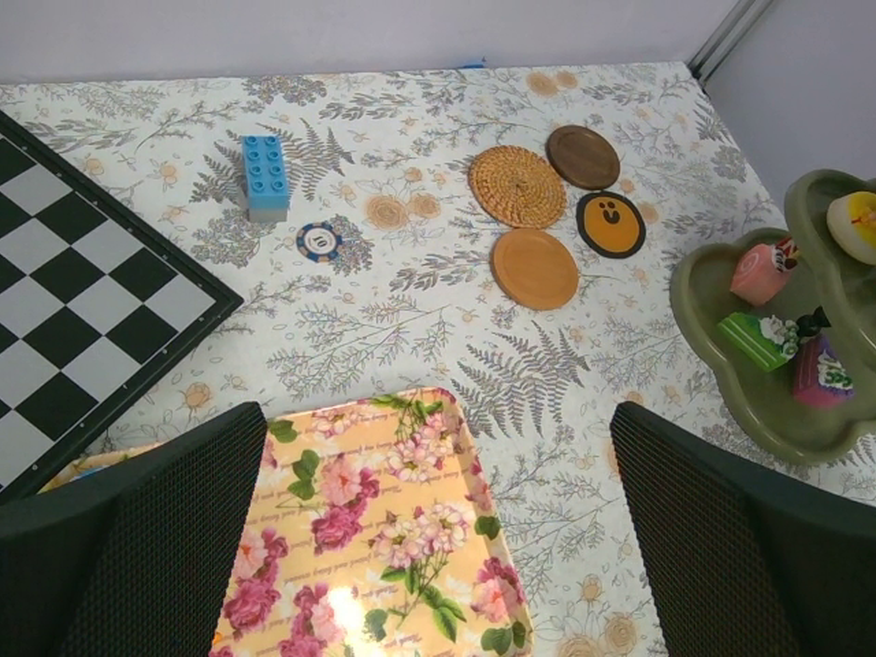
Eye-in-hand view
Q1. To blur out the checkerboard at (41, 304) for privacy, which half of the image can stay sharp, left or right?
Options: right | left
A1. right

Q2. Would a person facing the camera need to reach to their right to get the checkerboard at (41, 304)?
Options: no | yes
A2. yes

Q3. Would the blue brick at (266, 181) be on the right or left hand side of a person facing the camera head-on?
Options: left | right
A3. right

